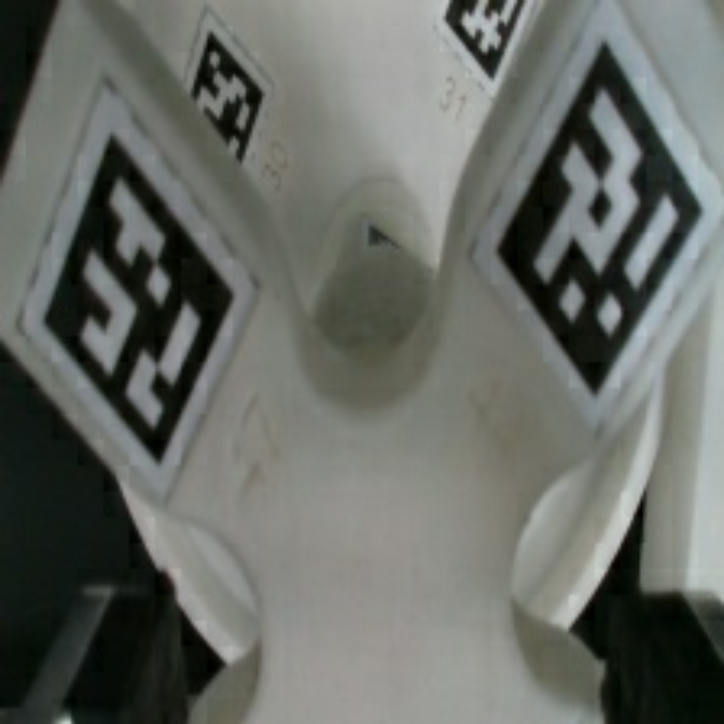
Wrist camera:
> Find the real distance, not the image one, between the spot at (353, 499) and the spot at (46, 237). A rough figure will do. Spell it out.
five centimetres
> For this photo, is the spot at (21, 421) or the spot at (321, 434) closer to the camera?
the spot at (321, 434)
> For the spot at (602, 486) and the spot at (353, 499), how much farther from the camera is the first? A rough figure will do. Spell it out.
eleven centimetres
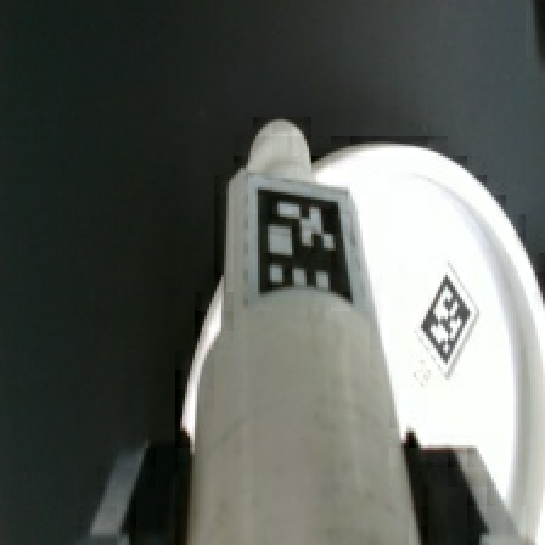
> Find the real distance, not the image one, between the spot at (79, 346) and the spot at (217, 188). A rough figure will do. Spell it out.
eight centimetres
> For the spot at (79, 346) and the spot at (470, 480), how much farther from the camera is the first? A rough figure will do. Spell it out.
ten centimetres
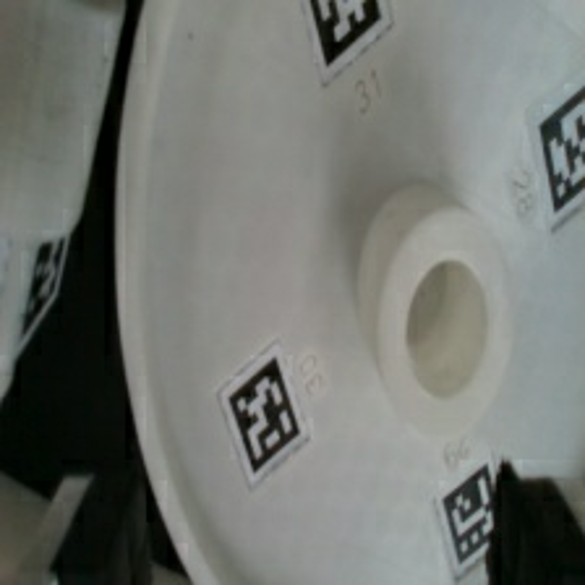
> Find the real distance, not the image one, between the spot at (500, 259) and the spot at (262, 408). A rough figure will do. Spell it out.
nine centimetres
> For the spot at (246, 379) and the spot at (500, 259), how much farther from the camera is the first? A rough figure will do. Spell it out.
three centimetres
